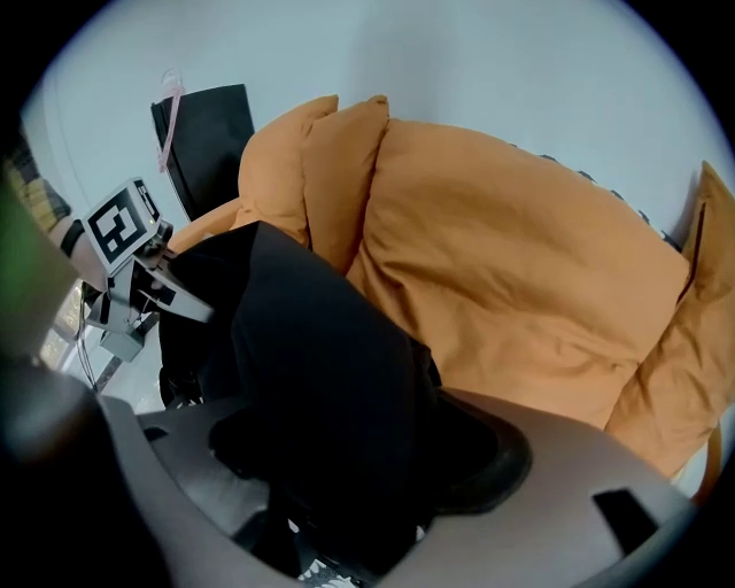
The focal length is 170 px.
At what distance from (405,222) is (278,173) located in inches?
13.38

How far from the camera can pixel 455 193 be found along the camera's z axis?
6.05 inches

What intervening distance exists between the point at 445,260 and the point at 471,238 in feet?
0.12

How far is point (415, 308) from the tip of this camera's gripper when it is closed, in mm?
106

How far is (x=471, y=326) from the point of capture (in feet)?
0.53

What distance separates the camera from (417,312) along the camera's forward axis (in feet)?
0.60

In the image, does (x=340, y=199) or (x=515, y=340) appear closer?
(x=515, y=340)

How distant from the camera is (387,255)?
0.707 feet

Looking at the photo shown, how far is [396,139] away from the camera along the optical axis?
0.19 metres

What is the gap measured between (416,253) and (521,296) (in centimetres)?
12.0

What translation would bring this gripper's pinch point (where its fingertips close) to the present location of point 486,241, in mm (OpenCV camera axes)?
(122, -106, 39)

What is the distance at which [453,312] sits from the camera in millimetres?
172

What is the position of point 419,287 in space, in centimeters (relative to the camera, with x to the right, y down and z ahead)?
(5.8, -1.0, 18.9)

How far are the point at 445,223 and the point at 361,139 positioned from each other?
0.20 metres

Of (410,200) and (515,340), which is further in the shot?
(410,200)

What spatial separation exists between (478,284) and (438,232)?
69mm

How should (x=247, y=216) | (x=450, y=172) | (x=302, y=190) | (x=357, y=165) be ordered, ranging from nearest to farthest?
(x=450, y=172) < (x=357, y=165) < (x=302, y=190) < (x=247, y=216)

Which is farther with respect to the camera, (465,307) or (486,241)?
(465,307)

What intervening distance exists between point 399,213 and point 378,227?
3.7 cm

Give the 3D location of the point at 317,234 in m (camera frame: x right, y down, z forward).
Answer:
(-0.106, -0.130, 0.347)

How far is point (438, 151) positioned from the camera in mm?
156

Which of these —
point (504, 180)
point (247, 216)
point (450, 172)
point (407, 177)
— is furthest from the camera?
point (247, 216)

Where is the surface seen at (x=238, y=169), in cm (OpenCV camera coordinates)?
(-55.4, -54.4, 54.1)

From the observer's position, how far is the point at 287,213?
0.36m

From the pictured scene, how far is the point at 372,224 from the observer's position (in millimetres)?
237

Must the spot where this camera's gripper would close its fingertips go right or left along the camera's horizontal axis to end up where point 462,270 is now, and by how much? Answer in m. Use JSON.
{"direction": "right", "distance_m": 0.103}
